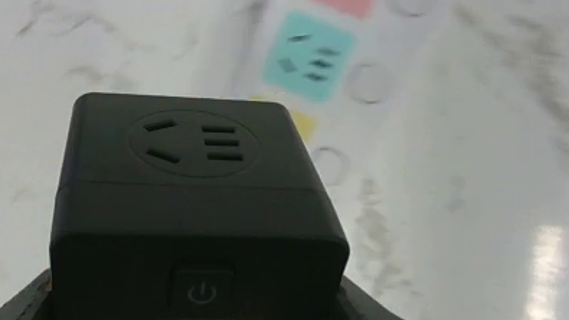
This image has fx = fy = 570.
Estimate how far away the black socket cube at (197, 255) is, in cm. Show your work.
Physical span ≈ 5.7 cm
Endpoints: (51, 255), (347, 255)
Span in pixels = 347 - 51 = 296 px
Depth = focal length * physical span / span in pixels = 570 * 5.7 / 296 = 11.0 cm
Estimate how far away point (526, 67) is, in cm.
26.8
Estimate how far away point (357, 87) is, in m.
0.260
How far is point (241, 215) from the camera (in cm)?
11.1
